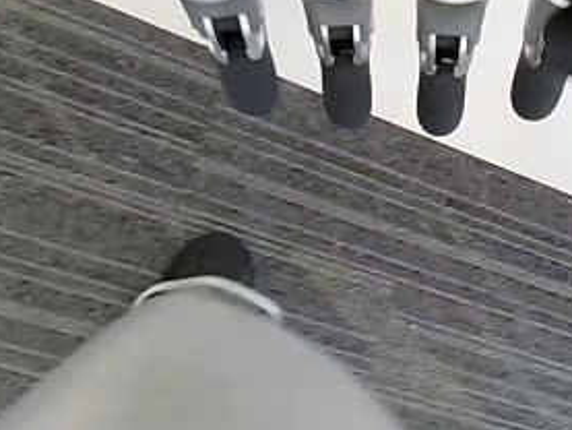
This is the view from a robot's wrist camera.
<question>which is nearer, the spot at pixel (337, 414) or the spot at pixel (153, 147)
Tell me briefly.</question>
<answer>The nearer one is the spot at pixel (337, 414).</answer>
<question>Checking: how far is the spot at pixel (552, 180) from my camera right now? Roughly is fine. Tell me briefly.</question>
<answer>Its depth is about 63 cm.</answer>
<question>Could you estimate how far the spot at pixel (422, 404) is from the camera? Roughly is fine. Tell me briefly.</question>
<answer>It's about 59 cm away.</answer>
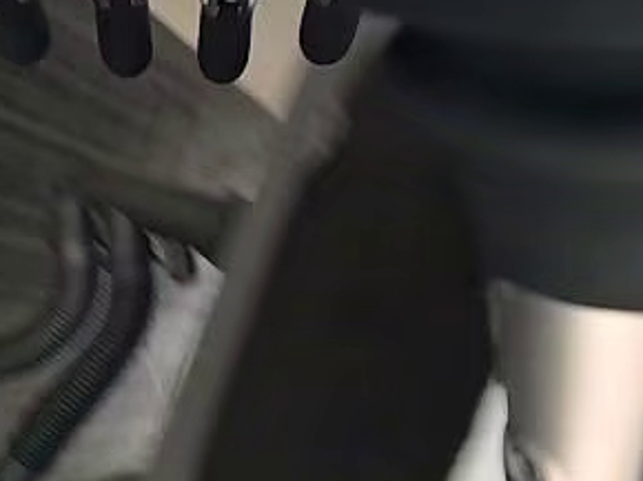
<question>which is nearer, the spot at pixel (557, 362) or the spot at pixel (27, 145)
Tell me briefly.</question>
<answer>The nearer one is the spot at pixel (557, 362).</answer>
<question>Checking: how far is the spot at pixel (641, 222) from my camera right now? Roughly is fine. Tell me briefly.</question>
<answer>Its depth is about 7 cm.</answer>
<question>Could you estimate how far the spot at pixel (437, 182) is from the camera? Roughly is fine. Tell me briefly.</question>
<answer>It's about 20 cm away.</answer>
